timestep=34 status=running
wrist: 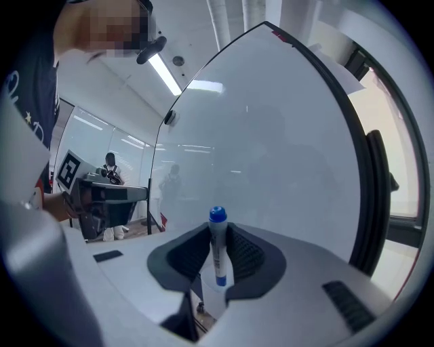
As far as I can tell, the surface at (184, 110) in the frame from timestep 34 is 44.7 centimetres from the camera.
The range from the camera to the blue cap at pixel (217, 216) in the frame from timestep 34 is 9.3 centimetres.
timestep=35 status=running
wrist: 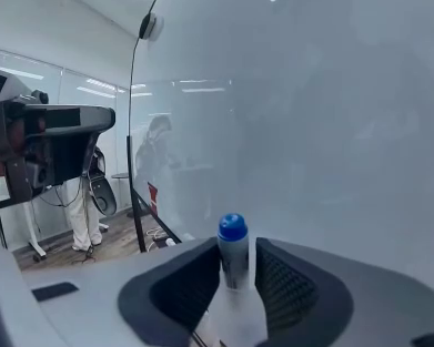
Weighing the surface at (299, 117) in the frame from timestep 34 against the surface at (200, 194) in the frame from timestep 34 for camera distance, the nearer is the surface at (299, 117) in the frame from timestep 34.
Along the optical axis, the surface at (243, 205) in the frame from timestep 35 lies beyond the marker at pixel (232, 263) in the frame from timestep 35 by 9.4 centimetres.
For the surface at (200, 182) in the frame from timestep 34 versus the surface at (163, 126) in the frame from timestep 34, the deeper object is the surface at (163, 126) in the frame from timestep 34.
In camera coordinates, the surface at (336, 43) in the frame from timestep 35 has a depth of 8.0 centimetres.
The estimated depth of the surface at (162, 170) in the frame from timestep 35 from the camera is 43.8 centimetres.
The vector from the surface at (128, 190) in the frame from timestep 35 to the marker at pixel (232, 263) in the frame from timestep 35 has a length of 358.6 centimetres.
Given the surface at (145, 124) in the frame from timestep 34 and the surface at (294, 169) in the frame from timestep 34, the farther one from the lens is the surface at (145, 124) in the frame from timestep 34.
